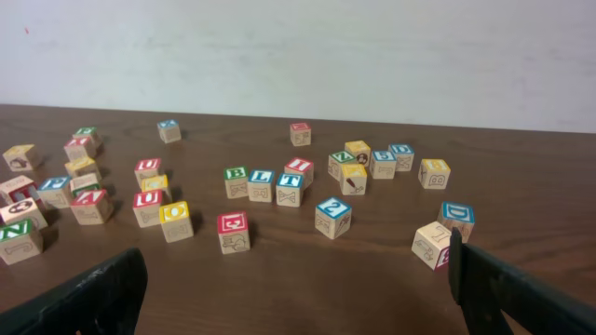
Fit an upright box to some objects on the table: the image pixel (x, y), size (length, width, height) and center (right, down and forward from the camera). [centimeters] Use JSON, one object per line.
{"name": "wooden alphabet block", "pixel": [233, 228], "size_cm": [3.0, 2.7, 3.2], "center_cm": [-6.7, 7.1, 32.1]}
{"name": "wooden alphabet block", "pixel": [332, 215], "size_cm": [3.0, 2.9, 3.2], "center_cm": [3.9, 5.9, 33.9]}

